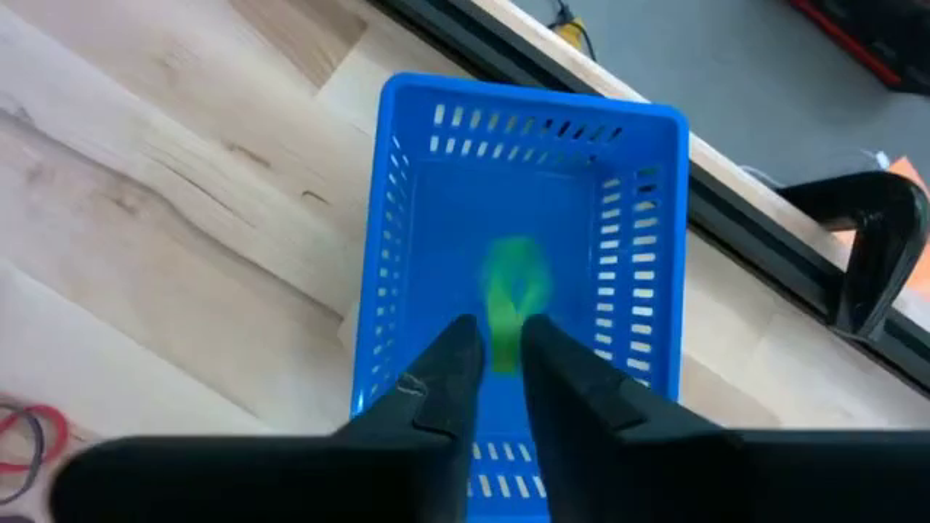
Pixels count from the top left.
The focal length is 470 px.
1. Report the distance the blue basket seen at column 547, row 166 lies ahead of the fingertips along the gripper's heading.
Roughly 0.120 m.
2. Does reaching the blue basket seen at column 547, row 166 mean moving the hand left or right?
Right for the blue basket seen at column 547, row 166.
